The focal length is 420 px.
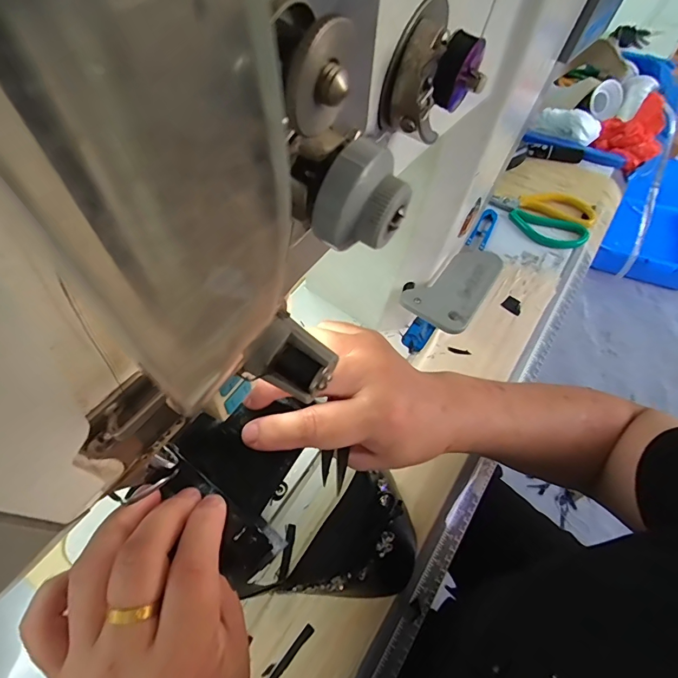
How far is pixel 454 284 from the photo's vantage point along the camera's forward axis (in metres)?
0.426

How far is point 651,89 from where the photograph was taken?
735 mm

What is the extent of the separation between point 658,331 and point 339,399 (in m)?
1.538

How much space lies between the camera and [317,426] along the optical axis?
208 mm

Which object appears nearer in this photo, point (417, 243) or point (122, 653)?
point (122, 653)

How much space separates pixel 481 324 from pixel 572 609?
1.304ft

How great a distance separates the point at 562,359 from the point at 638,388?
233 mm

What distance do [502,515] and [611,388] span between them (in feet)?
3.197

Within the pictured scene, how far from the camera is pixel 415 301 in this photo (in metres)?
0.410

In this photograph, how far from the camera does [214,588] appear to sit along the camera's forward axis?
0.596ft

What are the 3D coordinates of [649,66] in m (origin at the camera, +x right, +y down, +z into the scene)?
(0.604, -0.531, 0.815)

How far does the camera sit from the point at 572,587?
1.827 ft

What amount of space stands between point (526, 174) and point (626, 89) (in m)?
0.310

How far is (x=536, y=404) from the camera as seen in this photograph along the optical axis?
1.004 ft

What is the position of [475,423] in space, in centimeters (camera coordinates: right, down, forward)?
(8.6, 5.3, 26.6)

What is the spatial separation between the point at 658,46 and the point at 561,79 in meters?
0.407

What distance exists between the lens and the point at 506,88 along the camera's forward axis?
0.806 ft

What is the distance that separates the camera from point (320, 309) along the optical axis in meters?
0.508

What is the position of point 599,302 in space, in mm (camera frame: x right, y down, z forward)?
(900, -126, 1447)

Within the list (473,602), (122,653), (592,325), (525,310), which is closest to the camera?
(122,653)

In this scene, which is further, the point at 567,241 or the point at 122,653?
the point at 567,241

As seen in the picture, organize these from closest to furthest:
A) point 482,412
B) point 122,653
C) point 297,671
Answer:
point 122,653
point 482,412
point 297,671

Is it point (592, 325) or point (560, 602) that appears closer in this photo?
point (560, 602)
